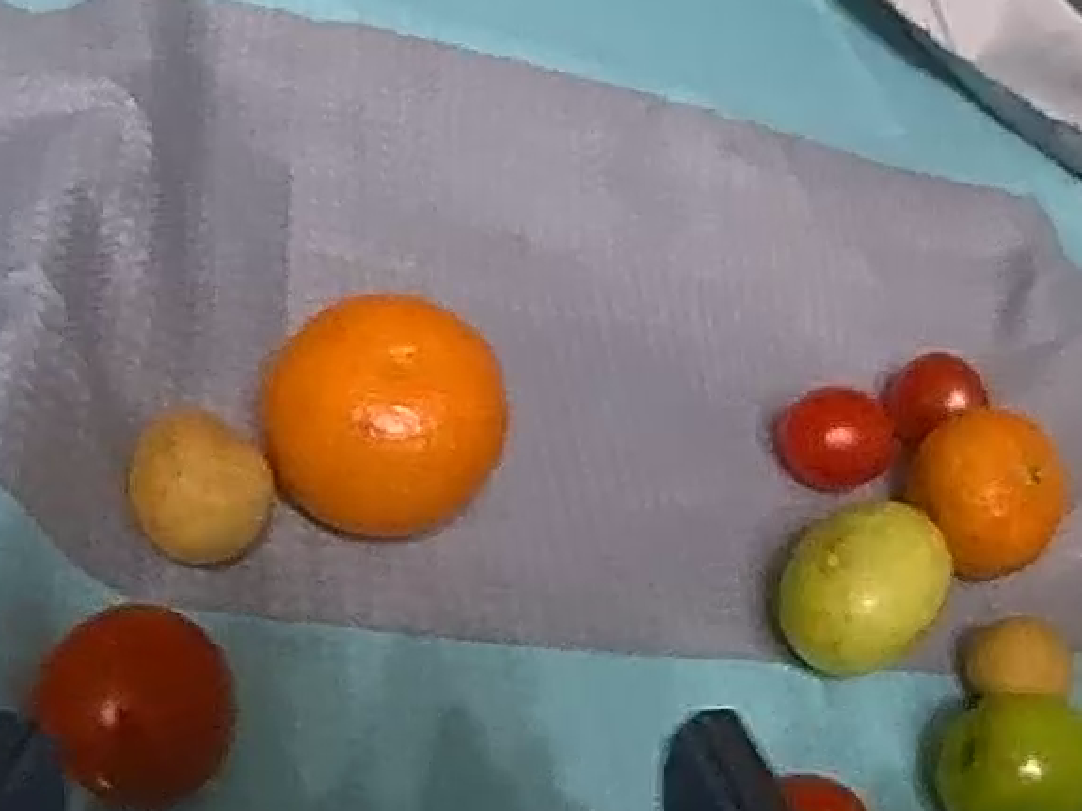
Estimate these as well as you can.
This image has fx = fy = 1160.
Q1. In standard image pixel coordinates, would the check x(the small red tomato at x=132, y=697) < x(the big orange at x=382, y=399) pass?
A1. yes

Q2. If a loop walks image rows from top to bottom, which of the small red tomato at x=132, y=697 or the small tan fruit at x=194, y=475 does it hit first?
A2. the small tan fruit

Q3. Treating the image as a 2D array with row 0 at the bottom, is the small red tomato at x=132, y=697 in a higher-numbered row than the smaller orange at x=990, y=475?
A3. no

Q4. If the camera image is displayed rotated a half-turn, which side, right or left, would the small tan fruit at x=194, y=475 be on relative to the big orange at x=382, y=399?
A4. right

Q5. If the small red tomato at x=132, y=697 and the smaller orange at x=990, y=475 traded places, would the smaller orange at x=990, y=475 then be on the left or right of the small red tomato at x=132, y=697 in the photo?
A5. left

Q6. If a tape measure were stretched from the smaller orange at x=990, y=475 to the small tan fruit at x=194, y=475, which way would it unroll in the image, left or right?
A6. left

